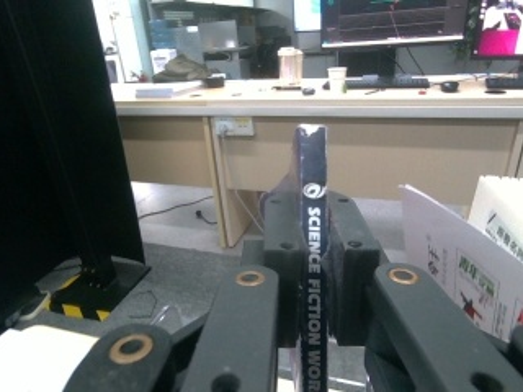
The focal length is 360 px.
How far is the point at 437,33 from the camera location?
1.51 metres

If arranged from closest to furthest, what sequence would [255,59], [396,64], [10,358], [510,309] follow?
[510,309]
[10,358]
[396,64]
[255,59]

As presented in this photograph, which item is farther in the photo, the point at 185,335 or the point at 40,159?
the point at 40,159

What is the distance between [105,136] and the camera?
1.32 m

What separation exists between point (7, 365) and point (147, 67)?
4.78 m

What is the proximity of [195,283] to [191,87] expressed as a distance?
35.90 inches

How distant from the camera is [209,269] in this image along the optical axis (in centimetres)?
164.1

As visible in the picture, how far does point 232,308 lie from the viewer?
6.2 cm

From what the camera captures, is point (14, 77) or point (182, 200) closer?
point (14, 77)

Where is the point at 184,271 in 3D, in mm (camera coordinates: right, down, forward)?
(-355, 350, 1646)

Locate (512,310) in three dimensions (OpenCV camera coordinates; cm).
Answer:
(8.9, 4.1, 12.2)

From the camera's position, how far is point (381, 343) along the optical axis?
71 mm

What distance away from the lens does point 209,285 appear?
154.4 cm

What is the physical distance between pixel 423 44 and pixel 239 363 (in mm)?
1812

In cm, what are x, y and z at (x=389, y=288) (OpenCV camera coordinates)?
(2.4, 1.7, 6.6)

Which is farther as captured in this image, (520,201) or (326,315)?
(520,201)

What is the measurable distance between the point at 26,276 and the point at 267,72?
373.7 centimetres

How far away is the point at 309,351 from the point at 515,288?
0.271ft

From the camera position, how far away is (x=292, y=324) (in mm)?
80

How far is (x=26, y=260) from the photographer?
142.0 cm

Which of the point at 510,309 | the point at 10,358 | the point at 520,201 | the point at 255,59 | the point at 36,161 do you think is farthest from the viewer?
the point at 255,59

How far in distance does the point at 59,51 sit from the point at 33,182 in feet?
1.68

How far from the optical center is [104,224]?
148.8 centimetres
